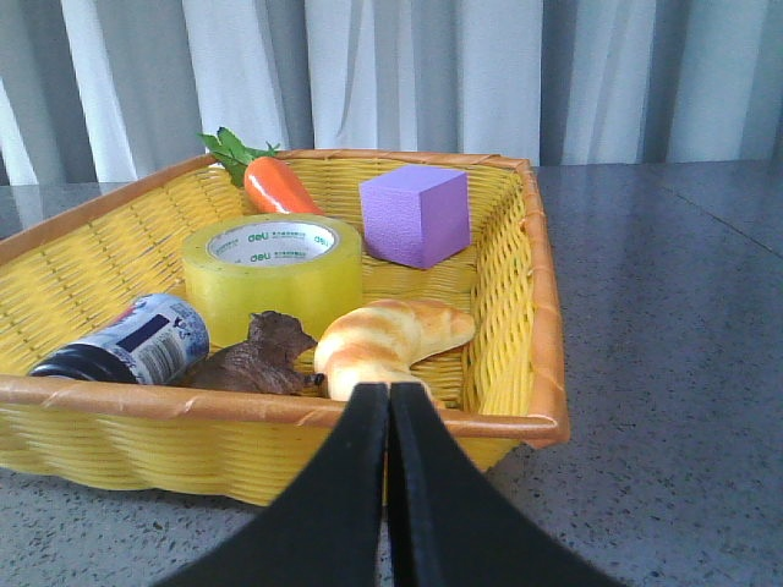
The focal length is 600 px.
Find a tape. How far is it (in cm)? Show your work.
Position in the image: (229, 269)
Edges: (186, 285), (361, 269)
Span in the image = sqrt((361 - 186)^2 + (285 - 269)^2) = 176 px
Real span: about 10.3 cm
Distance from the camera = focal length * real span / span in the image = 600 * 10.3 / 176 = 35.1 cm
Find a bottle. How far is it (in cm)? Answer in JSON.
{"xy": [159, 336], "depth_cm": 29.1}
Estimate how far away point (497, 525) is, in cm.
6.8
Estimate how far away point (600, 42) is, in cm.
68.8
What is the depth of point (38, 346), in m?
0.322
